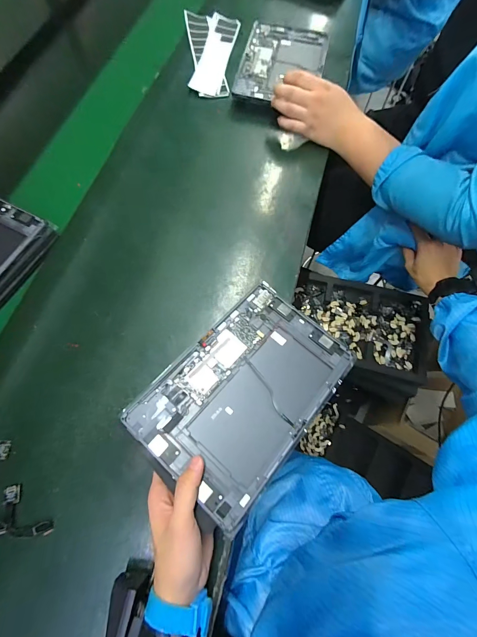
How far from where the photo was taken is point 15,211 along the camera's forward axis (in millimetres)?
457

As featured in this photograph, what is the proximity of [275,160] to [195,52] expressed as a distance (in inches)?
12.61

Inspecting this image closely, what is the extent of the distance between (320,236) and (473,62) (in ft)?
1.386

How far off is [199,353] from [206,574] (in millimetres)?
230

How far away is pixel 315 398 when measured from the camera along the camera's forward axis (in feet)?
1.172

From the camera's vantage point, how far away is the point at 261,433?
335mm

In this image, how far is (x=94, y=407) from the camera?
1.239 feet

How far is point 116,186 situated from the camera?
0.493 metres

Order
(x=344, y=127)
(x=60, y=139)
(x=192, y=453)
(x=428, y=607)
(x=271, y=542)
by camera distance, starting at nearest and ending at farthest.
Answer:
(x=428, y=607) < (x=192, y=453) < (x=271, y=542) < (x=344, y=127) < (x=60, y=139)

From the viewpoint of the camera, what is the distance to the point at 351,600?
0.230 metres

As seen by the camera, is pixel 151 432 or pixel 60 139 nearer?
pixel 151 432

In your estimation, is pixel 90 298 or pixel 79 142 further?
pixel 79 142

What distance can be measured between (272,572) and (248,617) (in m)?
0.054

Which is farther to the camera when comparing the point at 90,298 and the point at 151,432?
the point at 90,298

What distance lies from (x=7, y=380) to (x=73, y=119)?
503 mm

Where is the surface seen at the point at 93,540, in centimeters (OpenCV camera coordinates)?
(-16.8, 25.7, 33.0)

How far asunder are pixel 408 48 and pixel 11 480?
150.8 centimetres

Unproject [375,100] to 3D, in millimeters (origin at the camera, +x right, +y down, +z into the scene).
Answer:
(662, -1052, 1379)

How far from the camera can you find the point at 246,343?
0.378m

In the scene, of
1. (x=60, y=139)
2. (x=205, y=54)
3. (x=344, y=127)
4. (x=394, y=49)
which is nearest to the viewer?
(x=344, y=127)

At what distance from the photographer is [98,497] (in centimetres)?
34.6

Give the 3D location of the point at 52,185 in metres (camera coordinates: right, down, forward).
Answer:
(-0.356, -0.254, 0.545)

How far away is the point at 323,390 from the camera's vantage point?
359 millimetres
